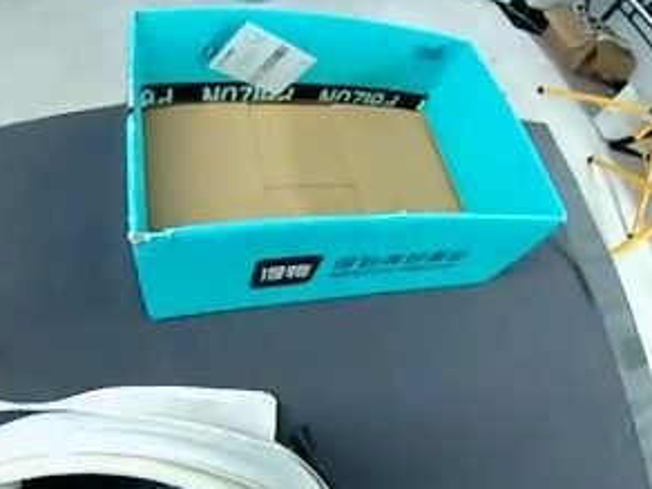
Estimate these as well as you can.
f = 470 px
| farther from lens, the teal shoebox located at 342,266 or the spot at pixel 293,213 | The spot at pixel 293,213 |
| distance from camera to the spot at pixel 432,443 | 17 inches |
| the spot at pixel 199,307 distance to camera | 17 inches |
| depth reading for the spot at pixel 514,398 | 20 inches |
| the spot at pixel 499,470 z distance from camera | 18 inches |
| camera depth of the spot at pixel 226,41 | 19 inches |
